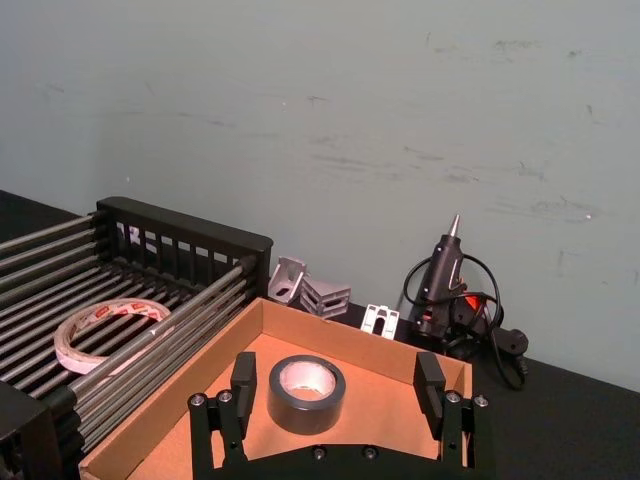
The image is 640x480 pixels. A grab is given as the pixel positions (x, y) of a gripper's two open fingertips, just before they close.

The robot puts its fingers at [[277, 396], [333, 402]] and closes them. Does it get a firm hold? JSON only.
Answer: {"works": false, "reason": "too_narrow"}

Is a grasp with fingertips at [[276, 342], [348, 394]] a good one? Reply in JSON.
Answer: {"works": false, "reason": "slips"}

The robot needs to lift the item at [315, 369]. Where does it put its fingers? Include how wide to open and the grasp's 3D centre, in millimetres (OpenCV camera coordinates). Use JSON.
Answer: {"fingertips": [[255, 393], [355, 405]], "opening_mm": 80, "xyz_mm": [-13, 122, 312]}

